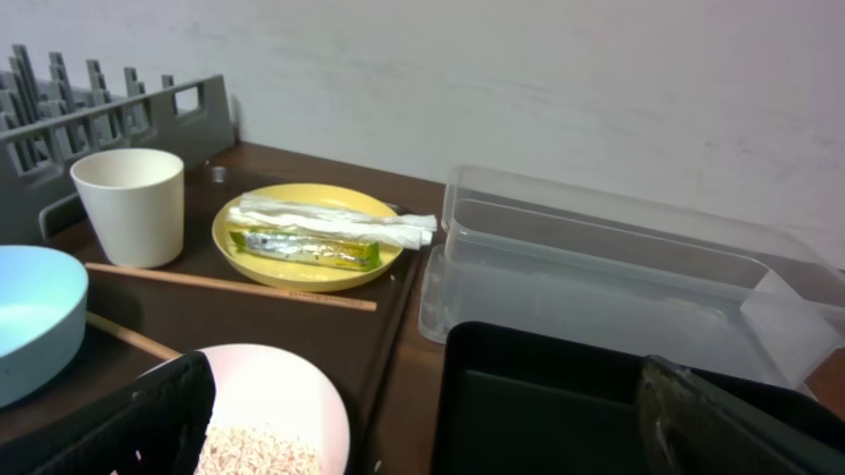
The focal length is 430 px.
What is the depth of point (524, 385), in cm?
31.6
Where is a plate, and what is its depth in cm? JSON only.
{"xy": [295, 276], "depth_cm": 37.8}
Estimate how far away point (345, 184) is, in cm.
56.0
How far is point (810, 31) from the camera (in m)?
0.456
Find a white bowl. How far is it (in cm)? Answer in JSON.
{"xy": [277, 393], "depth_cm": 26.1}
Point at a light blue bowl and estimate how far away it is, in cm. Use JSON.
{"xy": [42, 275], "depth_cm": 28.8}
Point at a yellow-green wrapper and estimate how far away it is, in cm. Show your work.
Pixel: (295, 248)
Opposite edges: (233, 240), (380, 258)
Size in the image = sqrt((380 - 233)^2 + (258 - 240)^2) = 148 px
Physical size ≈ 13.3 cm
Depth = focal length * physical size / size in the image = 430 * 13.3 / 148 = 38.6 cm
